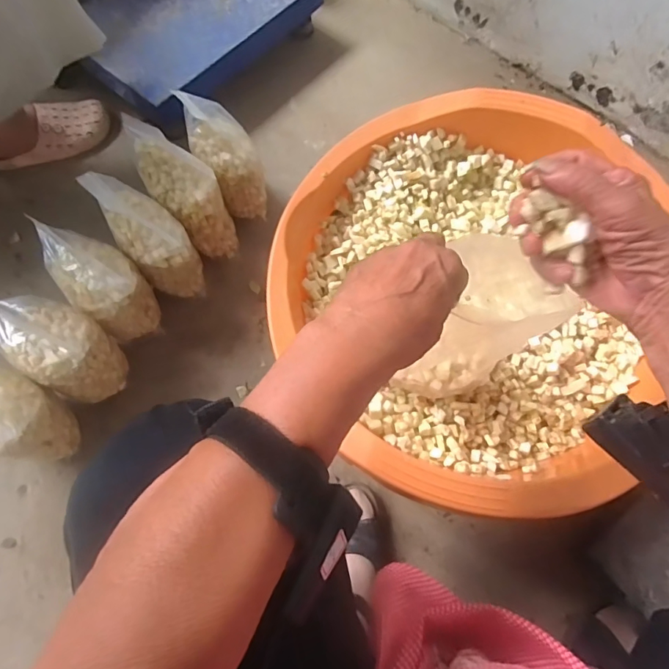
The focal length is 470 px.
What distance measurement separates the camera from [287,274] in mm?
542

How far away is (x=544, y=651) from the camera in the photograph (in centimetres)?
32.1

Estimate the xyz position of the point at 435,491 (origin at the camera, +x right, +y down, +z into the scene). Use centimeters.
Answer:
(9.5, 14.7, 44.1)

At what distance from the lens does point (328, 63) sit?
93.2 cm

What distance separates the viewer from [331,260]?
61.3 centimetres

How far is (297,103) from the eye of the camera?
900 millimetres

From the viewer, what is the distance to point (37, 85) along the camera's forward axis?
0.725 metres

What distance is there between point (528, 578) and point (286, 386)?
0.549 metres

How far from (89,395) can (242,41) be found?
64.0 cm

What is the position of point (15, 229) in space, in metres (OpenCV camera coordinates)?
(-0.561, -0.184, 0.823)

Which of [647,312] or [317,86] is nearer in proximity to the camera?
[647,312]

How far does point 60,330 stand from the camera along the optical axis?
0.586 metres

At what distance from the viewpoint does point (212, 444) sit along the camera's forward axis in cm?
22.2

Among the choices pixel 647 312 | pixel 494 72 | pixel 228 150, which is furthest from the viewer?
pixel 494 72

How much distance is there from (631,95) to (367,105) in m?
0.451

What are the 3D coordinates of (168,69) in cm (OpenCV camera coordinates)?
(-28.0, -44.7, 79.0)

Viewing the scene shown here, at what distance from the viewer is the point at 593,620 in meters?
0.572

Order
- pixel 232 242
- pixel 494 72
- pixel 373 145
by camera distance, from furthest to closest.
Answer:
pixel 494 72 → pixel 232 242 → pixel 373 145

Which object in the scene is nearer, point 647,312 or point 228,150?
point 647,312

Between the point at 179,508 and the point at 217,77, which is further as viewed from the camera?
the point at 217,77

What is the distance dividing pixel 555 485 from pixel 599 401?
0.188 meters

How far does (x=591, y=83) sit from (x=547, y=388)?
60.1 cm

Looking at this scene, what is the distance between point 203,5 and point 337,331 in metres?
0.883
